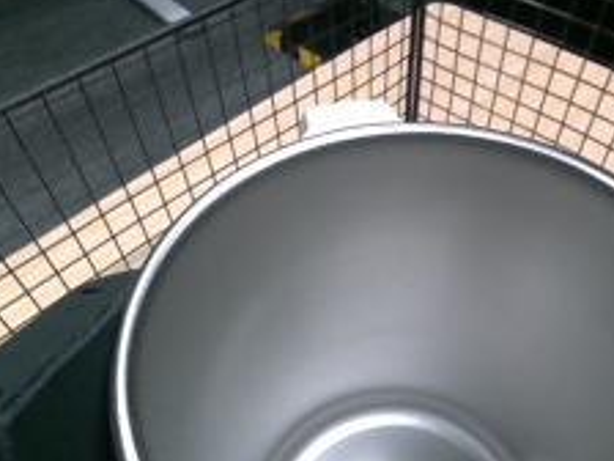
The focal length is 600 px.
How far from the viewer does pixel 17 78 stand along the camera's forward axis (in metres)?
1.618

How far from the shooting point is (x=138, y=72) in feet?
5.059

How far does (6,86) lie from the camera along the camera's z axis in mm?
1596

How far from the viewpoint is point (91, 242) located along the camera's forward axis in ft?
1.250

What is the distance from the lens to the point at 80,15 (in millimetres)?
1816

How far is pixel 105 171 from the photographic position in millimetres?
1286

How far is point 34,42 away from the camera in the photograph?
172.8 centimetres

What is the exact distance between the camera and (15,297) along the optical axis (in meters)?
0.356
